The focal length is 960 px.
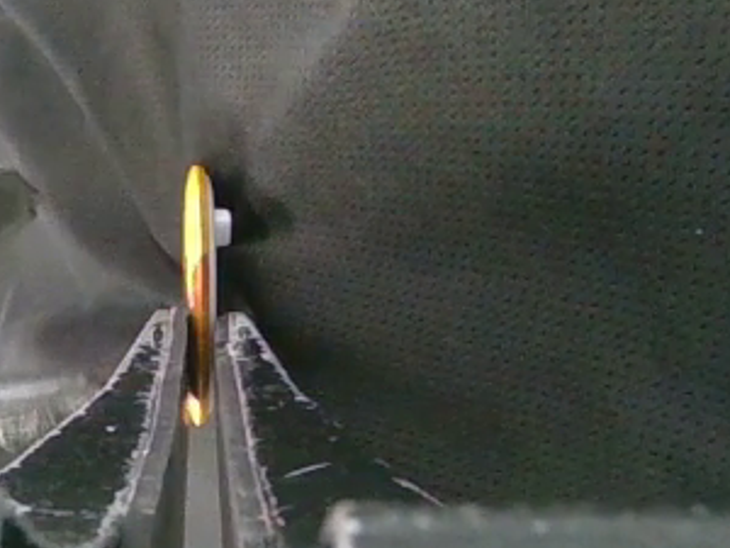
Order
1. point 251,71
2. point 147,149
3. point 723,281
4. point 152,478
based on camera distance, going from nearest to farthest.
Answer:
point 152,478
point 723,281
point 251,71
point 147,149

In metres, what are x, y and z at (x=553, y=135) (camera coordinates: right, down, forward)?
(0.021, -0.016, 0.115)

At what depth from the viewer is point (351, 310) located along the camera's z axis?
0.14 meters

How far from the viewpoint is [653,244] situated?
4.36 inches

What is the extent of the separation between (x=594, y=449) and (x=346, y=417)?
4.1 centimetres

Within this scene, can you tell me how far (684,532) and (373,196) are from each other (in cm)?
10.3

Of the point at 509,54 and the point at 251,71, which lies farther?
the point at 251,71

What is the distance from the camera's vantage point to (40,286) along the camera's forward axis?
0.23 metres

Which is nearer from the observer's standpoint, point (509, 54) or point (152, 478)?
point (152, 478)

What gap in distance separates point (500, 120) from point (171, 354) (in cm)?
5.0

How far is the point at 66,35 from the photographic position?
181 mm

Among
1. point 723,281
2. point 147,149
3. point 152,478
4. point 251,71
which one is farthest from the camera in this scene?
point 147,149

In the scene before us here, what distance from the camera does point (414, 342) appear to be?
0.456 feet

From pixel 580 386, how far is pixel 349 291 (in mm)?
37

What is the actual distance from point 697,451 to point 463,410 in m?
0.03

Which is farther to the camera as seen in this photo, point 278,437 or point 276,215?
point 276,215

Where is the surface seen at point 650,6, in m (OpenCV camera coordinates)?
(0.029, -0.027, 0.101)

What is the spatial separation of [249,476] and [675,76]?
5.9 cm

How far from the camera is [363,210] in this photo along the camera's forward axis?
0.14 metres

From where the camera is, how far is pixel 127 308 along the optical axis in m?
0.20

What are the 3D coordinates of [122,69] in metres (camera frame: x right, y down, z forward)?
(-0.045, -0.038, 0.173)

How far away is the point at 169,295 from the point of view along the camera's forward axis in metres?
0.18

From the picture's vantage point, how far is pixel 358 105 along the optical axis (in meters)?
0.13
